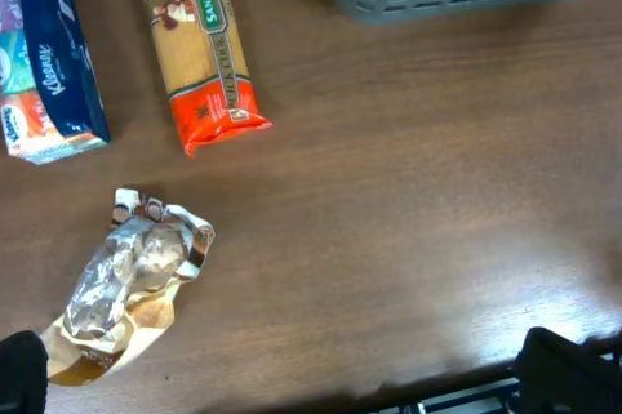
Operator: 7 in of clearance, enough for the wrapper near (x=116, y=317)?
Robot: Yes
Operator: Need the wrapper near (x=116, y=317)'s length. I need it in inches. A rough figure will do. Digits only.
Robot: 7
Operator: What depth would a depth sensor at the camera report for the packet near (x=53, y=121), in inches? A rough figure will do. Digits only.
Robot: 14
